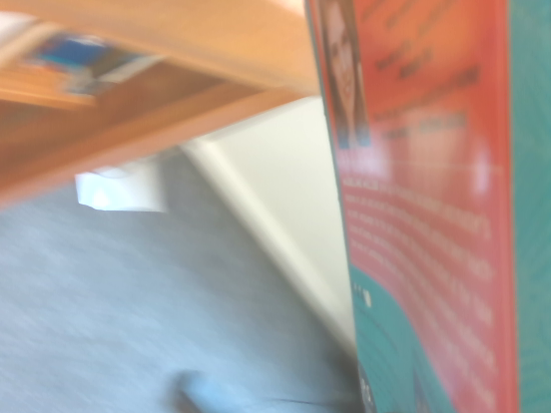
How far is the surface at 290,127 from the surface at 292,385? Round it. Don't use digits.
Two feet.

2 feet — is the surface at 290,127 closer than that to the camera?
No.

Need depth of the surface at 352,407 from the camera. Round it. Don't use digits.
Six feet.

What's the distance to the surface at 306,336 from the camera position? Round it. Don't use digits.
Six feet.

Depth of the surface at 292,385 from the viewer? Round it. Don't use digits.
Five feet.

